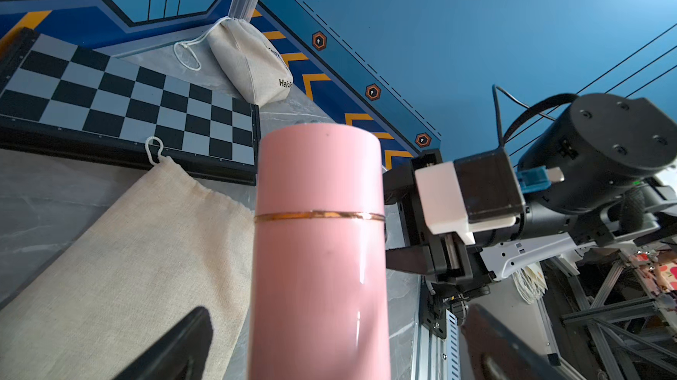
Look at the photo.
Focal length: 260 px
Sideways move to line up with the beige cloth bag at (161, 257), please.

Left 223 millimetres.

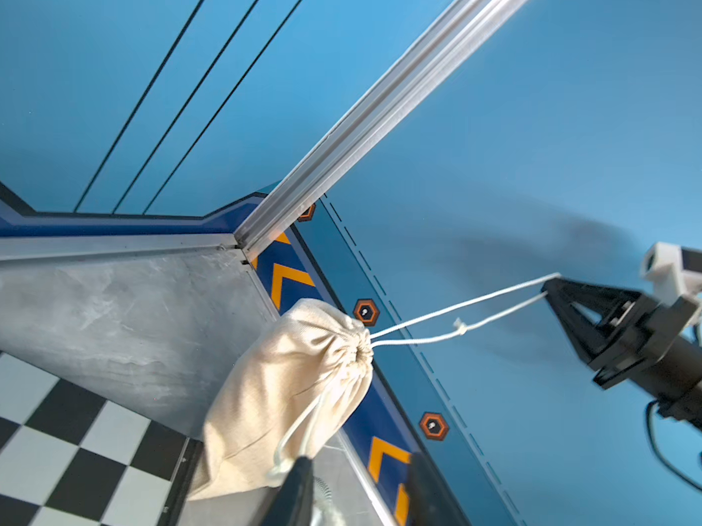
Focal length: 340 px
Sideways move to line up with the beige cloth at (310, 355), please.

Left 43 millimetres.

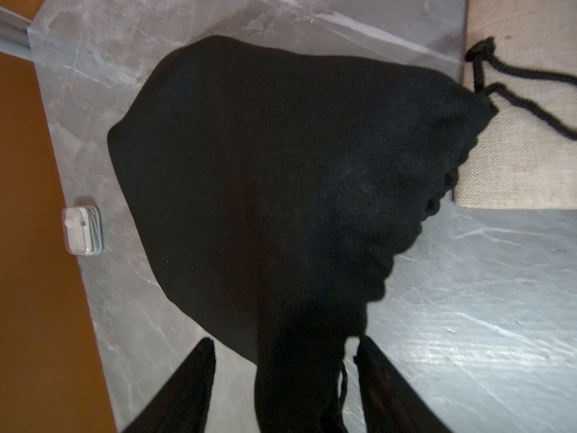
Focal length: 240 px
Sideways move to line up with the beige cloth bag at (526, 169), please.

Right 117 millimetres.

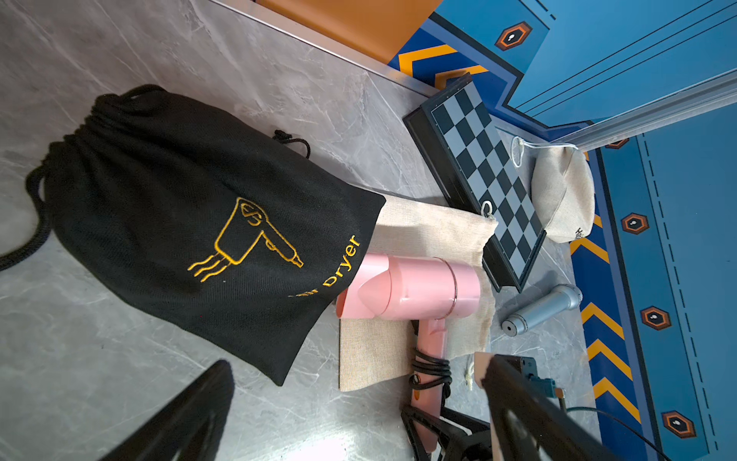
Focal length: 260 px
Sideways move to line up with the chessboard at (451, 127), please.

Right 136 millimetres.

